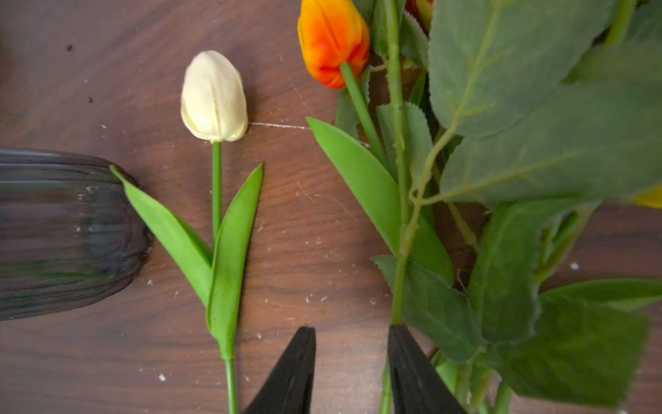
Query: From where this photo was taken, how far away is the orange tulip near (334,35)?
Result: about 10.1 cm
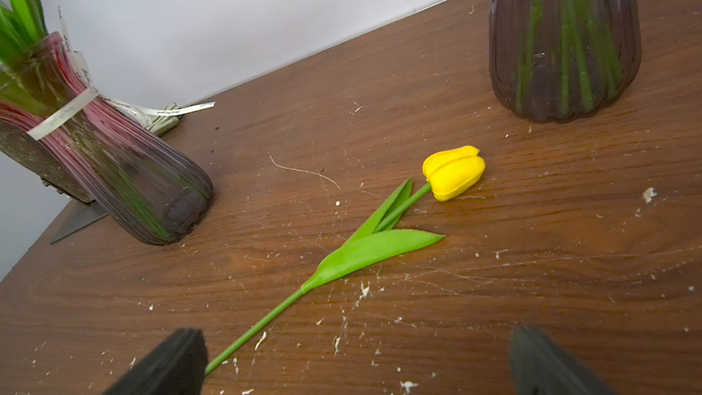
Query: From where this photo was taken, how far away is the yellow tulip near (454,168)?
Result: about 24.9 cm
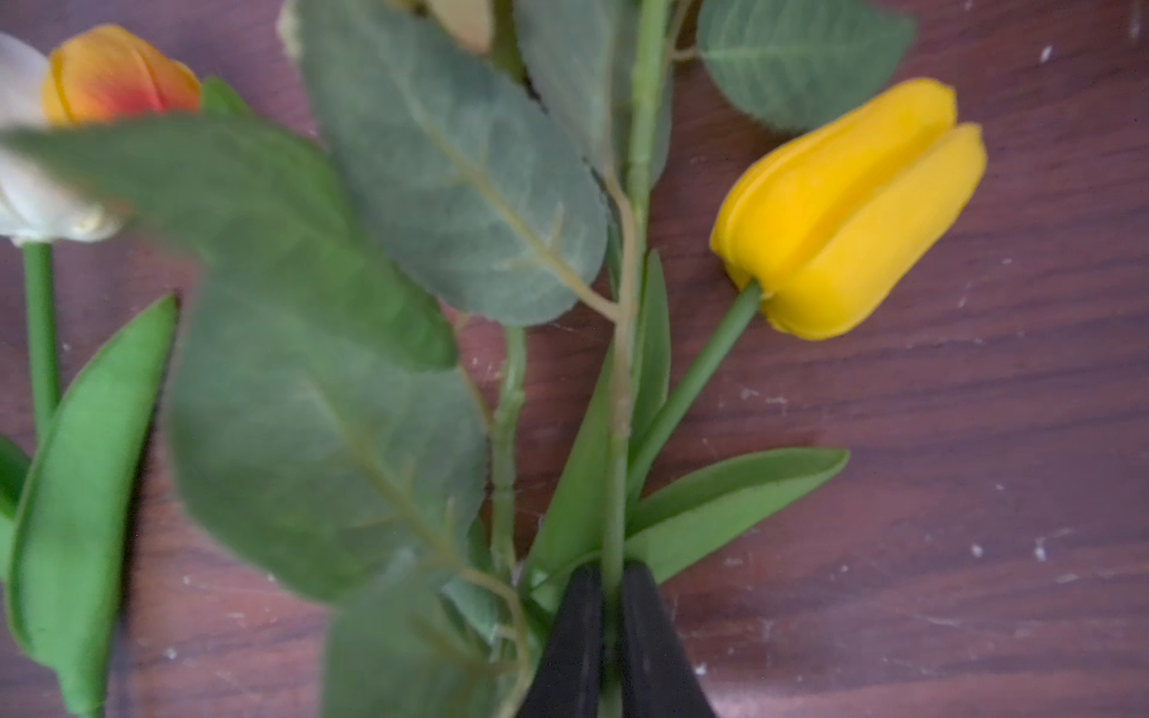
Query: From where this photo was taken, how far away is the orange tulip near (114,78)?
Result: about 9.9 cm
